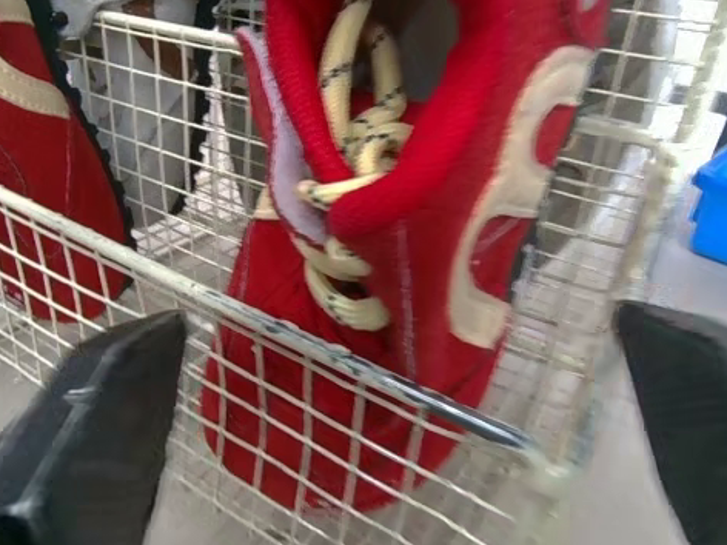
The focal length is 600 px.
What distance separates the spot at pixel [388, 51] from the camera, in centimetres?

10.9

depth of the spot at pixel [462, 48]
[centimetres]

9.0

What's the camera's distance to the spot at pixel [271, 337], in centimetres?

13.0

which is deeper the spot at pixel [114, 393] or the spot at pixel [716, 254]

spot at pixel [716, 254]

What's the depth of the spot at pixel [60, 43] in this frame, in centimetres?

20.4

